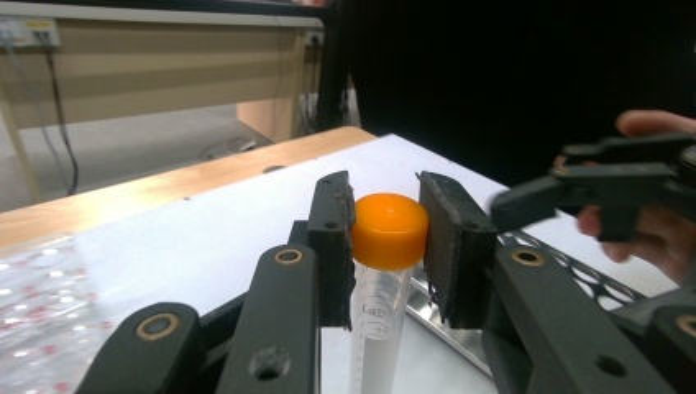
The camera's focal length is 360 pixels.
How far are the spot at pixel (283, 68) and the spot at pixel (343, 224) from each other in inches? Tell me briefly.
Close to 70.7 in.
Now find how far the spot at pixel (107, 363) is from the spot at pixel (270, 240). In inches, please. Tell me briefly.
Somewhere around 12.7 in.
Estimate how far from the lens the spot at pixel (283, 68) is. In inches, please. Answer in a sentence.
That's 68.3 in.
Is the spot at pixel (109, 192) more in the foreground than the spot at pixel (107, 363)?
no
